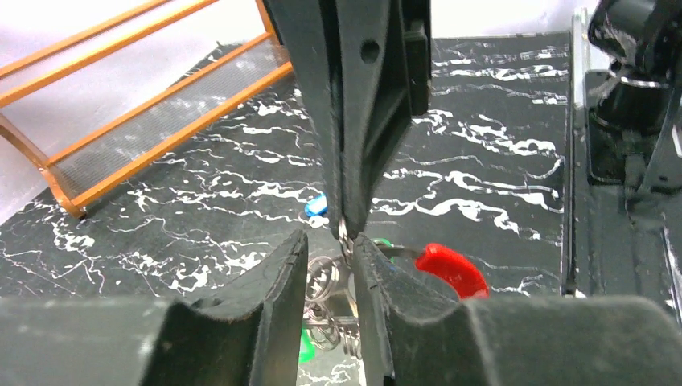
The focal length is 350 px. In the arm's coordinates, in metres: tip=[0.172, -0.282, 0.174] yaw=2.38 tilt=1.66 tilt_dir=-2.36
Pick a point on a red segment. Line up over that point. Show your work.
Red segment: at (449, 269)
Going straight down, the gripper lands at: (376, 369)
Offset right in the image ≈ 0.052 m
Offset up in the image ≈ 0.004 m
Image right, in the arm's axes = (cos(yaw), sin(yaw)) = (cos(2.38), sin(2.38)) = (-0.724, 0.690)
Image up, in the arm's axes = (-sin(yaw), cos(yaw)) = (-0.690, -0.724)
Move = offset right × image right + offset up × image up = 0.052 × (-0.724, 0.690) + 0.004 × (-0.690, -0.724) = (-0.040, 0.033) m
Goal = tip + move = (0.172, -0.282) + (-0.040, 0.033) = (0.132, -0.249) m
Distance to move = √((-0.040)² + 0.033²) = 0.052 m
Lined up already (within 0.02 m)? 0.052 ≥ 0.02, so no
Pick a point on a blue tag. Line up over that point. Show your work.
Blue tag: at (316, 204)
Going straight down, the gripper lands at: (376, 369)
Offset right in the image ≈ -0.050 m
Offset up in the image ≈ 0.173 m
Image right, in the arm's axes = (cos(yaw), sin(yaw)) = (cos(2.38), sin(2.38)) = (-0.724, 0.690)
Image up, in the arm's axes = (-sin(yaw), cos(yaw)) = (-0.690, -0.724)
Move = offset right × image right + offset up × image up = -0.050 × (-0.724, 0.690) + 0.173 × (-0.690, -0.724) = (-0.083, -0.160) m
Goal = tip + move = (0.172, -0.282) + (-0.083, -0.160) = (0.089, -0.442) m
Distance to move = √((-0.083)² + (-0.160)²) = 0.180 m
Lined up already (within 0.02 m)? 0.180 ≥ 0.02, so no
